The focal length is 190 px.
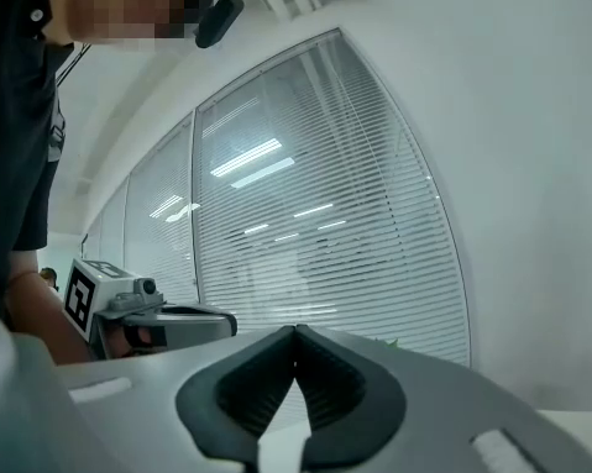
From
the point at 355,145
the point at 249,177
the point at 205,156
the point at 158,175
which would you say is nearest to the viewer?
the point at 355,145

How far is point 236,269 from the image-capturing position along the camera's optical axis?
756 millimetres

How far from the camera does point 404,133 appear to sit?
560 millimetres

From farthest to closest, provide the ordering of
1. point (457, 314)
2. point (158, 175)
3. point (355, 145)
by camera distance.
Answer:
1. point (158, 175)
2. point (355, 145)
3. point (457, 314)

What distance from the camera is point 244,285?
0.733 meters

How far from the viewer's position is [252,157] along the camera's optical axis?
79.1 cm

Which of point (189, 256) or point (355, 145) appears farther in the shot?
point (189, 256)

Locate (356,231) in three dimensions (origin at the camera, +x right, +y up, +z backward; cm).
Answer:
(19.5, 1.5, -58.6)

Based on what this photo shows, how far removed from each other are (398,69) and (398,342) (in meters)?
1.004

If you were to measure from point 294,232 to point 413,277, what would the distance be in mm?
418

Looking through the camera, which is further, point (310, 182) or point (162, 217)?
point (162, 217)

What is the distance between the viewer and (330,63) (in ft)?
2.305

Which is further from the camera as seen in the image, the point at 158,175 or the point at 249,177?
the point at 158,175

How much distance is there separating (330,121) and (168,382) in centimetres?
81.8

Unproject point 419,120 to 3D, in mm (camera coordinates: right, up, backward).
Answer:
(435, 405, -520)

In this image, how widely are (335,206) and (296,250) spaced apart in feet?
0.671

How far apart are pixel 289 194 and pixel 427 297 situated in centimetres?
58.0

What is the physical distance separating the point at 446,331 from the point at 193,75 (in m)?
2.209

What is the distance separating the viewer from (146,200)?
3.816ft

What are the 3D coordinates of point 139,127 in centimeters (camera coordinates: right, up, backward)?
(-155.5, 106.7, -135.4)

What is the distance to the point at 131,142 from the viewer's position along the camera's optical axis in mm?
1369

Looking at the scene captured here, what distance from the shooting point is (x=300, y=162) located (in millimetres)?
691

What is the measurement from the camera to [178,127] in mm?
1103
